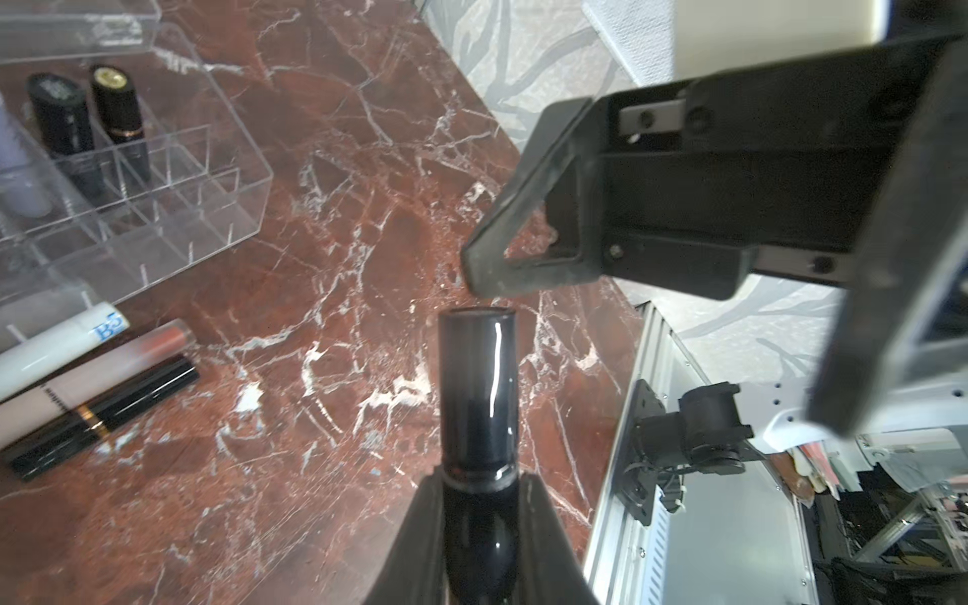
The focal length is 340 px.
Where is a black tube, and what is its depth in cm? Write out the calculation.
Pixel: (479, 356)
Edges: (440, 401), (517, 399)
Size in pixels = √((517 − 440)² + (401 − 399)²) = 77 px
True size ≈ 1.8 cm
Distance from the camera = focal length × true size ÷ size in pixels = 340 × 1.8 ÷ 77 = 7.9 cm
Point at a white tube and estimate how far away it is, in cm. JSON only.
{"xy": [106, 322], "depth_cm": 20.0}
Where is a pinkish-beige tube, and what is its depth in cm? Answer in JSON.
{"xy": [96, 376], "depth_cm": 19.0}
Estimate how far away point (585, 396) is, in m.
0.471
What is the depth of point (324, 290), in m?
0.306
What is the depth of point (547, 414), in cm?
41.5
